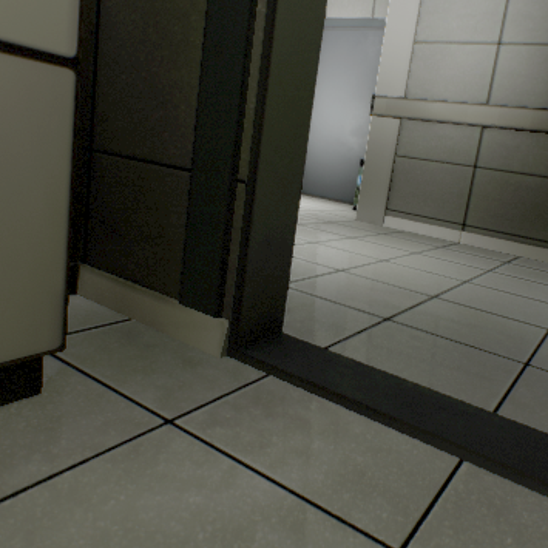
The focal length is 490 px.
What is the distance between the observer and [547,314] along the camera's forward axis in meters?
2.12

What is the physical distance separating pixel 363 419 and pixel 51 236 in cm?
73

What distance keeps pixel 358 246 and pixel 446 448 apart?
7.60 ft

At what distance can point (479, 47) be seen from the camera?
12.2 feet

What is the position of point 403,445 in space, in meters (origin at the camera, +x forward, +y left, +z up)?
(1.01, -0.27, -0.35)

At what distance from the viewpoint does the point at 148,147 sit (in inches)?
56.6

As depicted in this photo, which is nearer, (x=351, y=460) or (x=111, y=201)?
(x=351, y=460)

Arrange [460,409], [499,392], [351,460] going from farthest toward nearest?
[499,392] → [460,409] → [351,460]

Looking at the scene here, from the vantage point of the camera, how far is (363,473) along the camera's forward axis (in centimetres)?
91

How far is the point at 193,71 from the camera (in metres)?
1.30

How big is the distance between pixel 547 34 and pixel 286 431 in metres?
3.78

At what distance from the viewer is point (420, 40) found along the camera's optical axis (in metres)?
4.01

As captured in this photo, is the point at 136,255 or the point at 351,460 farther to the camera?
the point at 136,255

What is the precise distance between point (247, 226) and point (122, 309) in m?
0.54

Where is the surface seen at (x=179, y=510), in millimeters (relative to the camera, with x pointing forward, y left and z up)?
(796, 135, -356)

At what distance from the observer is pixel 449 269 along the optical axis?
112 inches

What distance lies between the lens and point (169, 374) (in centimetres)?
122

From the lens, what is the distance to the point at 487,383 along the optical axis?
1.34m

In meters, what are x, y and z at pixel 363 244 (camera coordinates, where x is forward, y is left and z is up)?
(3.32, -0.63, 0.21)

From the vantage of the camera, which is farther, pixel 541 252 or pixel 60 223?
pixel 541 252

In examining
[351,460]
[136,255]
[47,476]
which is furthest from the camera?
[136,255]

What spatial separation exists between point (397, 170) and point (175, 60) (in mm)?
3290

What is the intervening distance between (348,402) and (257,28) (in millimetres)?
898
